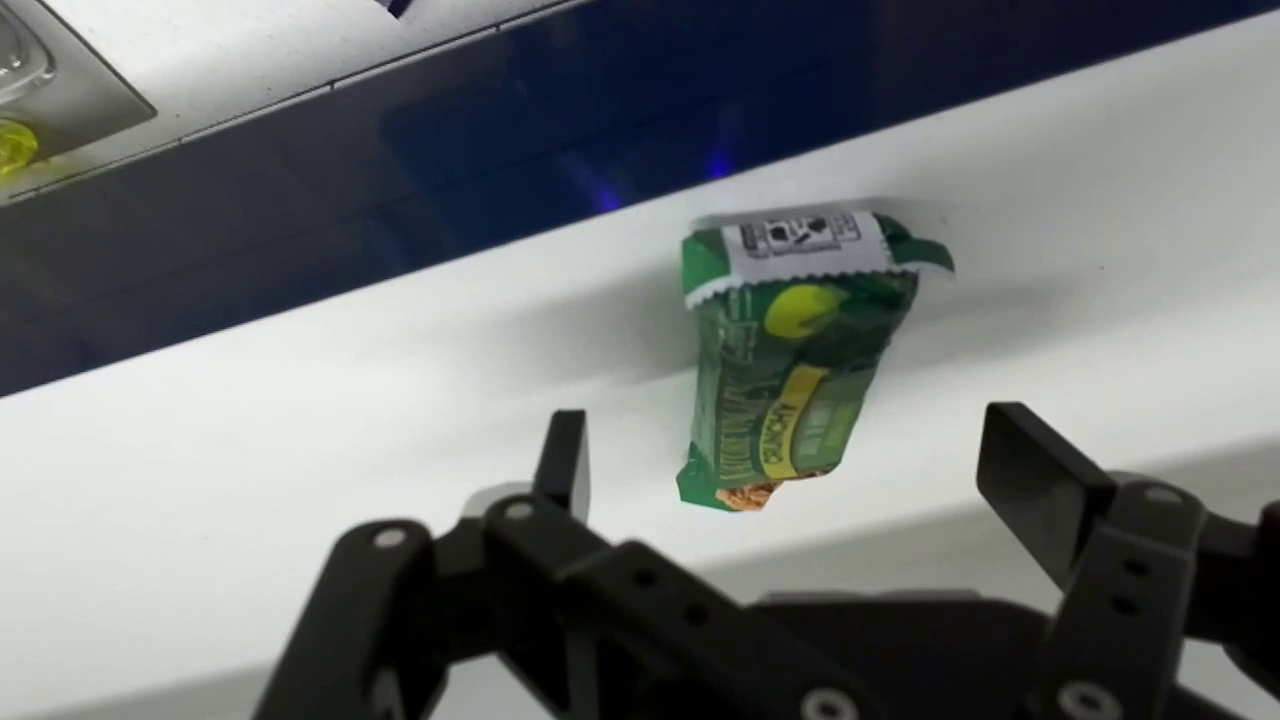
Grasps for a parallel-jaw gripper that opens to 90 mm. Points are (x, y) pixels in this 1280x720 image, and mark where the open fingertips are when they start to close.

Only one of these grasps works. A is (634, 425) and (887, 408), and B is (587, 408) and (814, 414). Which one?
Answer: A

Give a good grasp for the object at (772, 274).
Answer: [[652, 399], [881, 382]]

